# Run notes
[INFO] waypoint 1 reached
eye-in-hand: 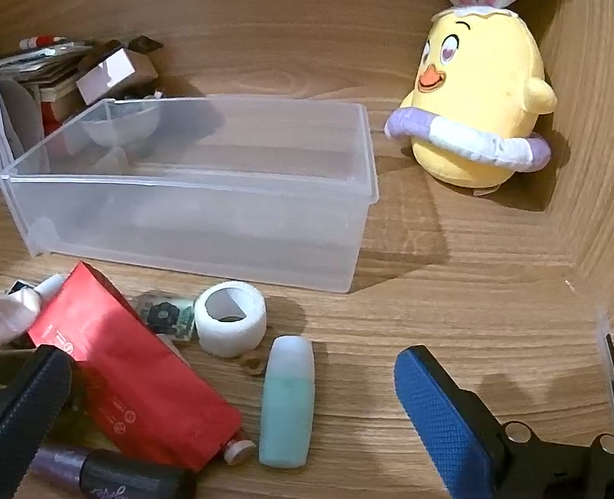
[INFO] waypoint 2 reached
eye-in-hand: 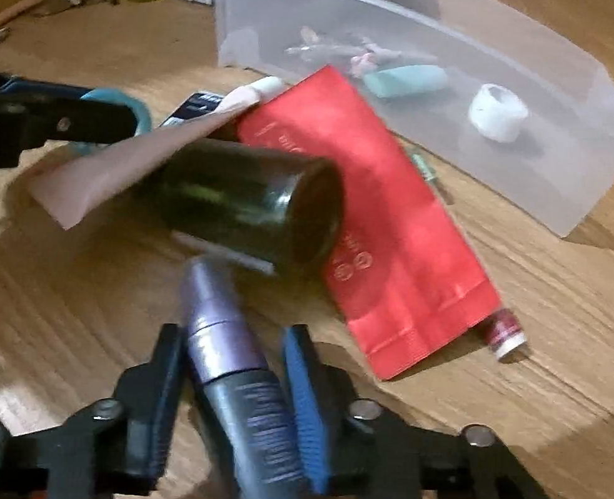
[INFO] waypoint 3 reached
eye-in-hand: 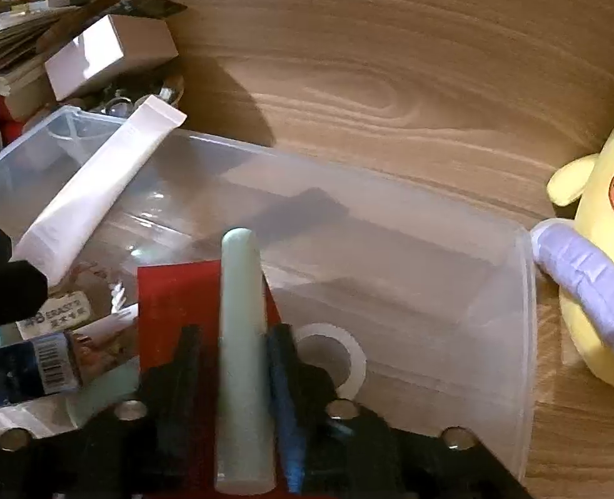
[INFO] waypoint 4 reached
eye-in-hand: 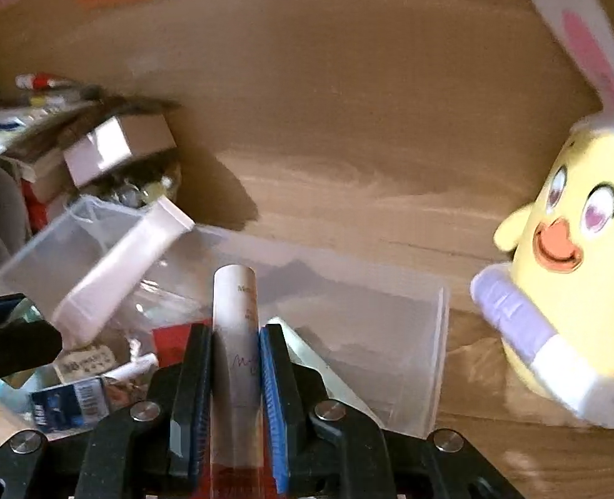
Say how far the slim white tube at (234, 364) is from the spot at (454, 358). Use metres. about 0.197 m
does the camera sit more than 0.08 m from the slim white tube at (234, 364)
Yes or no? yes
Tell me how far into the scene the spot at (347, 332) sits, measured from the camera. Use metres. about 0.249 m
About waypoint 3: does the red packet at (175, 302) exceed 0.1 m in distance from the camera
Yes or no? yes
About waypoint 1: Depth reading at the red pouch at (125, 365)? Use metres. about 0.164 m
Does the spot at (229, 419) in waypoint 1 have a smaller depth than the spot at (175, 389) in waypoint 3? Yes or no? no
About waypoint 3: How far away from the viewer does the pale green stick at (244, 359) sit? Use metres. about 0.107 m
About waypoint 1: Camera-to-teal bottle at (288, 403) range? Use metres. about 0.170 m
